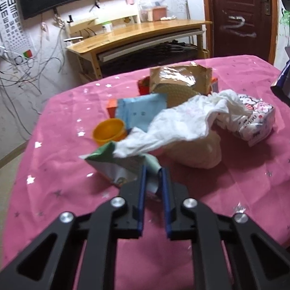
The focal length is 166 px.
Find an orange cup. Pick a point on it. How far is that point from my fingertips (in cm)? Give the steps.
Where the fingertips would meet: pixel (153, 175), depth ≈ 13.1 cm
Orange cup: pixel (108, 130), depth ≈ 20.1 cm
Ahead = object depth - fingertip depth = 20.1 - 13.1 = 7.0 cm
Right of the fingertips ≈ -5.6 cm
Down from the fingertips ≈ -3.6 cm
Straight-line distance = √(ahead² + right² + down²) = √(7.0² + (-5.6)² + (-3.6)²) = 9.7 cm
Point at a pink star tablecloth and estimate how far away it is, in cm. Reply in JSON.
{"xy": [259, 167], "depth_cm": 14.7}
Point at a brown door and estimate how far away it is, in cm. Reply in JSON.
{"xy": [240, 8], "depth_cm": 122.6}
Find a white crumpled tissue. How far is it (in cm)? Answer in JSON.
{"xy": [178, 124], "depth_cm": 14.2}
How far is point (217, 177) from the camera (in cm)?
14.9
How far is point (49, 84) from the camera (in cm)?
126.1
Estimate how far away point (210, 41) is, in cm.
178.7
